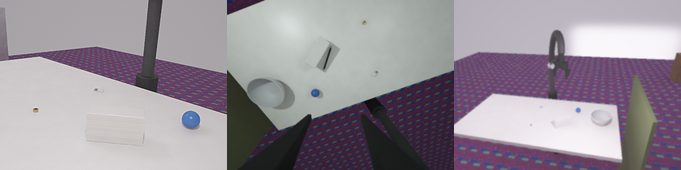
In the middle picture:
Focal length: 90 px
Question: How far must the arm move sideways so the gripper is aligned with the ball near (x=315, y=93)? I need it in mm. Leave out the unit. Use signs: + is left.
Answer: +114

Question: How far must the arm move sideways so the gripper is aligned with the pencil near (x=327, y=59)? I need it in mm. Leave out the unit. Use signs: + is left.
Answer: +55

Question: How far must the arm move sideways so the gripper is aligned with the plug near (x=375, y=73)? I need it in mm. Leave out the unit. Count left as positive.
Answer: -183

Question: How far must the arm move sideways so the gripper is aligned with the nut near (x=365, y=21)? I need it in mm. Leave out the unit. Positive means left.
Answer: -110

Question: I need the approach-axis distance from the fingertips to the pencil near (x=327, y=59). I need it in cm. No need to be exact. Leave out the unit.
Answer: 31

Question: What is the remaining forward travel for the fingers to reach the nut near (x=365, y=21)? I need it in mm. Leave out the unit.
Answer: 319

